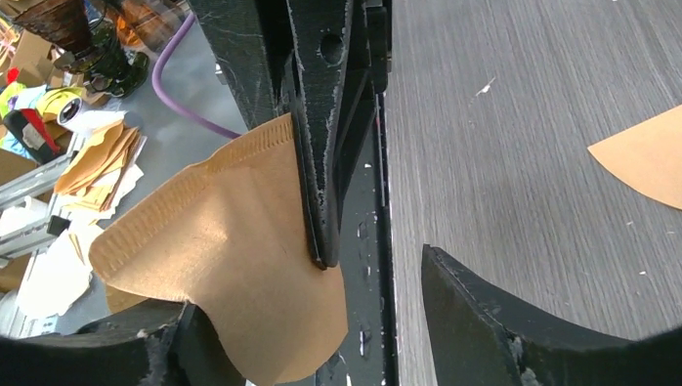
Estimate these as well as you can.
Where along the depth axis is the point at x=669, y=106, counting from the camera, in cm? Approx. 30 centimeters
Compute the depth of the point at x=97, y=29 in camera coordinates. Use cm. Approx. 68 centimeters
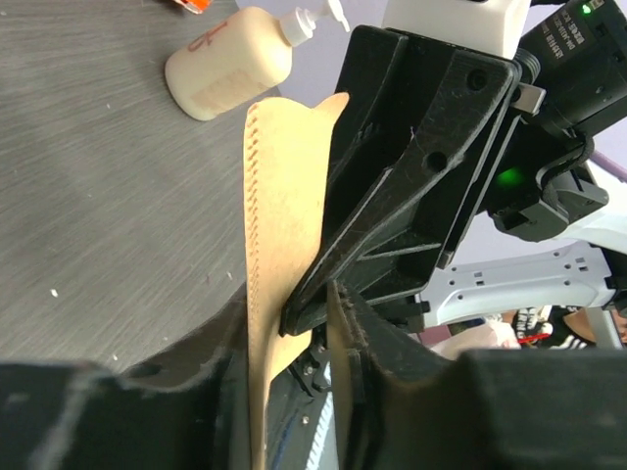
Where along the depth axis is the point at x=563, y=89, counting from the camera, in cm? Approx. 21 centimeters
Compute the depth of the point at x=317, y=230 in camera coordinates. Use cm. Approx. 14 centimeters
